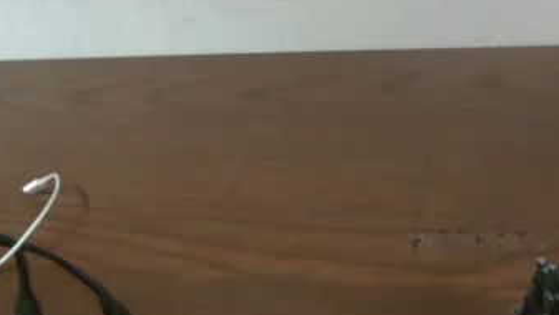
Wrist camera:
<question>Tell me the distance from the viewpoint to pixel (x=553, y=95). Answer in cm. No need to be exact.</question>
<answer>48 centimeters.</answer>
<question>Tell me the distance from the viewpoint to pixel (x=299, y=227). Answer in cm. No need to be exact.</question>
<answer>37 centimeters.</answer>
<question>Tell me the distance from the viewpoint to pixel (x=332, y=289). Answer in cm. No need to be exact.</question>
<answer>33 centimeters.</answer>
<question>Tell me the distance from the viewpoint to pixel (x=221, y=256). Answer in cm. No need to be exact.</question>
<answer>36 centimeters.</answer>
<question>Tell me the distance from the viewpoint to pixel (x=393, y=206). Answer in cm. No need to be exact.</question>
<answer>38 centimeters.</answer>
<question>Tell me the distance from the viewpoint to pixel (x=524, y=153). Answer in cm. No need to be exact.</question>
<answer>41 centimeters.</answer>
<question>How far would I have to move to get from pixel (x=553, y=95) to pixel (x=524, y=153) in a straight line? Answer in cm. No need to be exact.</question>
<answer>10 centimeters.</answer>
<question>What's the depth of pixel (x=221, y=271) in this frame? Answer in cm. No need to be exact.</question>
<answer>34 centimeters.</answer>
